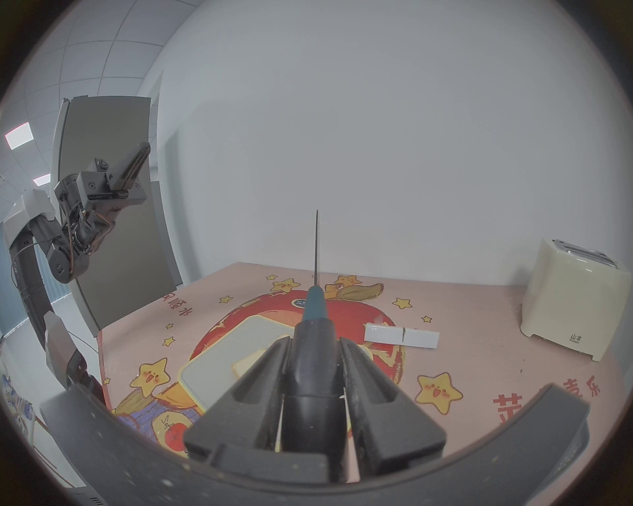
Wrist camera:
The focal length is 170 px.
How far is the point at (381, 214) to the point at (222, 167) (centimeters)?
Around 65cm.
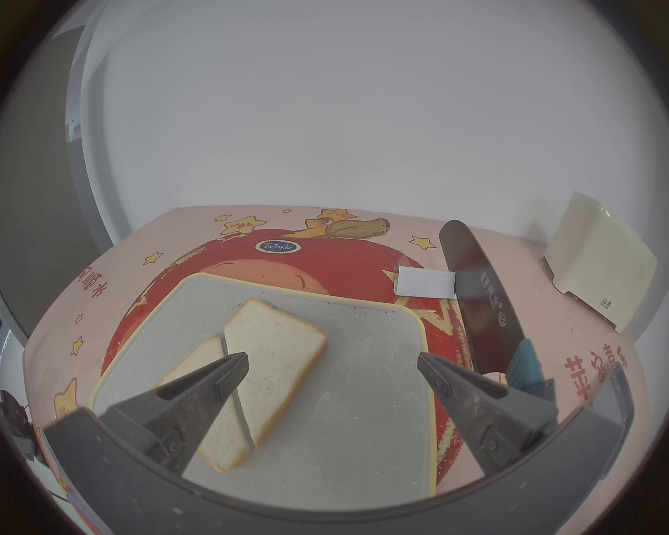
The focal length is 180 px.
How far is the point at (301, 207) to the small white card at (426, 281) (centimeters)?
Around 30cm.
